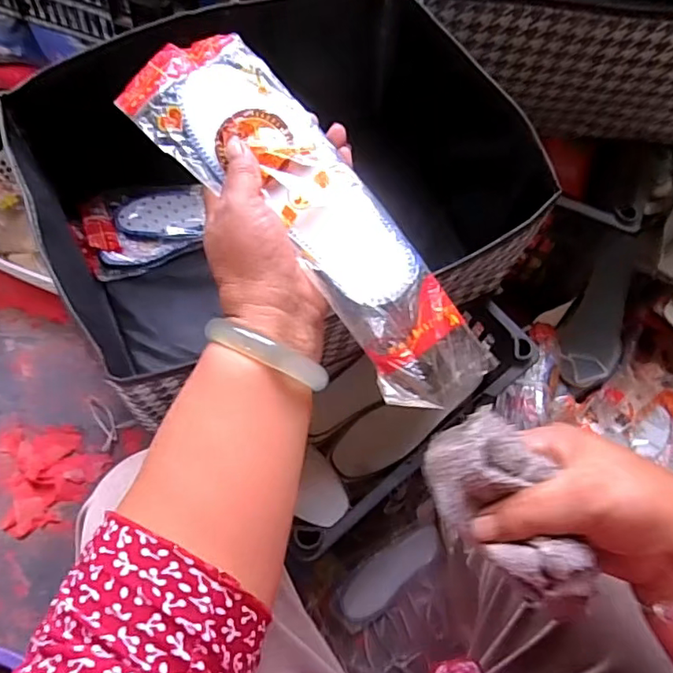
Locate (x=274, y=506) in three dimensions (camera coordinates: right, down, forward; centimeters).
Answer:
(-3.3, 9.1, 29.0)

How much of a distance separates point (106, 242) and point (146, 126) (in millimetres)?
310

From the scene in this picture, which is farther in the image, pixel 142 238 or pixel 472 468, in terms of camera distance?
pixel 142 238

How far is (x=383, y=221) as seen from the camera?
337 millimetres

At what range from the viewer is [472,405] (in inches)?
23.26

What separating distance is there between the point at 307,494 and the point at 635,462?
374mm

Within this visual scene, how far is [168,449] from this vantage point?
0.279 metres

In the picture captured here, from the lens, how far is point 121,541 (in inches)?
10.54

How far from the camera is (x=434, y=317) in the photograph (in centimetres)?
31.5

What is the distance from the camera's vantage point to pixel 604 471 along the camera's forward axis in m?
0.258

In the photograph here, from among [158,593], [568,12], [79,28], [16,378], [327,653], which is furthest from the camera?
[16,378]

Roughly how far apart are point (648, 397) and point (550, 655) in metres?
0.622

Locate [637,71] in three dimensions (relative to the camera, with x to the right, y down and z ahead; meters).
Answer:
(0.340, -0.298, 0.638)

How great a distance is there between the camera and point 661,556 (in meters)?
0.254

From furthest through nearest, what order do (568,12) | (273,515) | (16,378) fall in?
(16,378), (568,12), (273,515)

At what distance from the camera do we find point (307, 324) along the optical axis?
1.040ft

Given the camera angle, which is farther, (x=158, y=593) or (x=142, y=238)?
(x=142, y=238)

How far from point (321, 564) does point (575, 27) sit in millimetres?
714

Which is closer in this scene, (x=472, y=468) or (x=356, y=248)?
(x=472, y=468)

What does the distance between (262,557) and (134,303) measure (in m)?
0.402

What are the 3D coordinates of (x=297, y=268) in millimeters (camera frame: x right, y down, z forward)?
(-22, -39, 318)

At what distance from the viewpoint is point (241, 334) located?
29.9 centimetres

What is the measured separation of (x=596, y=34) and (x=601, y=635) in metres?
0.587
